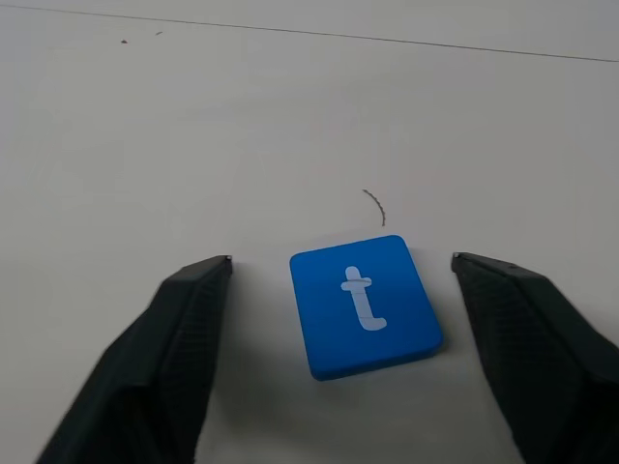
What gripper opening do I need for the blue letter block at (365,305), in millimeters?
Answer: Something like 33 millimeters.
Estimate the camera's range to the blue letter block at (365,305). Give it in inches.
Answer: The blue letter block at (365,305) sits about 3.9 inches away.
